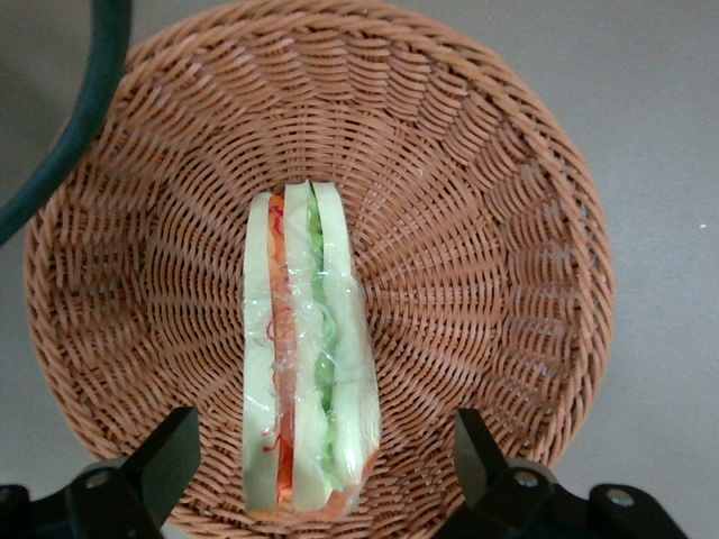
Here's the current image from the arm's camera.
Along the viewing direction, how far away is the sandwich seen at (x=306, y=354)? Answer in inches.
It's roughly 6.8 in from the lens.
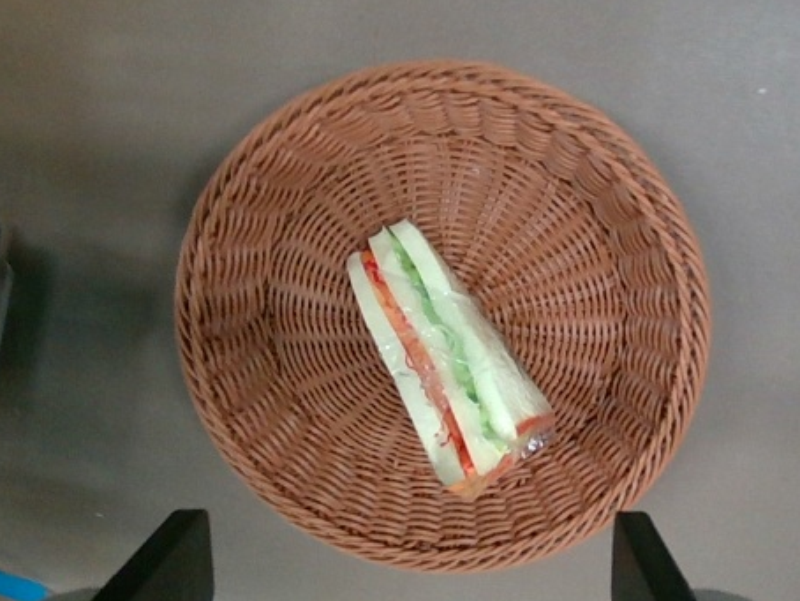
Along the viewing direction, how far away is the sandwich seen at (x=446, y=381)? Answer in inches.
It's roughly 12.9 in from the lens.
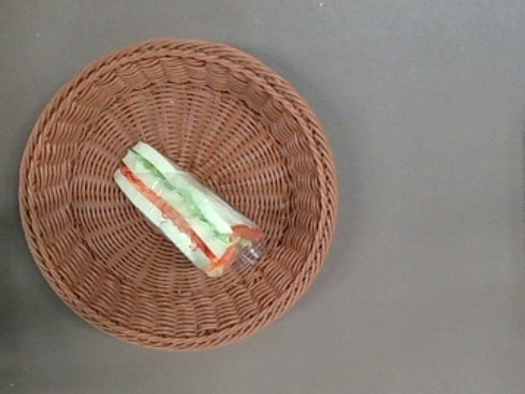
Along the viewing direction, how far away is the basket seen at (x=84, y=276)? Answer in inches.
It's roughly 22.4 in from the lens.
